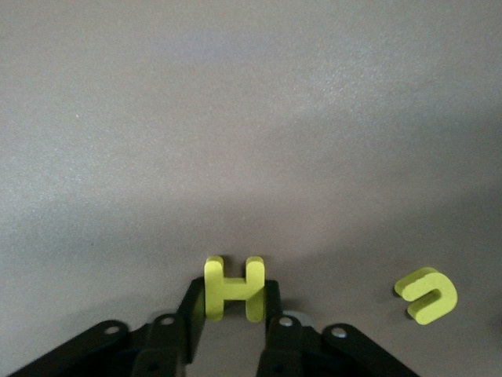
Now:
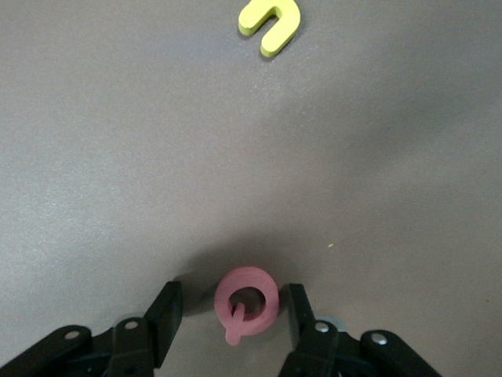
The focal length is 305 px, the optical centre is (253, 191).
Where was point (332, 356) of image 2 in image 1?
on the gripper
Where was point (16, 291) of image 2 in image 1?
out of view
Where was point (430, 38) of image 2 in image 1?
out of view
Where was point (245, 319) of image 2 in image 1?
out of view
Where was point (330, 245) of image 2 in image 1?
out of view
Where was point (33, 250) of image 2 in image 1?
out of view
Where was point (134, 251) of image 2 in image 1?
out of view
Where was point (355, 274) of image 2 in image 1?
out of view
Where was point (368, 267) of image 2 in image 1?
out of view
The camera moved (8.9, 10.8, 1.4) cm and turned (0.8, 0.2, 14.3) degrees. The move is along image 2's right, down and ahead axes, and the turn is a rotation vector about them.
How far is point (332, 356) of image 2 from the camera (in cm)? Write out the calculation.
In image 1: it moves with the camera, so can't triangulate
Estimated depth ≈ 9.8 cm
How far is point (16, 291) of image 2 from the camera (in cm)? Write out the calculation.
In image 1: out of view, so can't triangulate
Estimated depth ≈ 15.1 cm
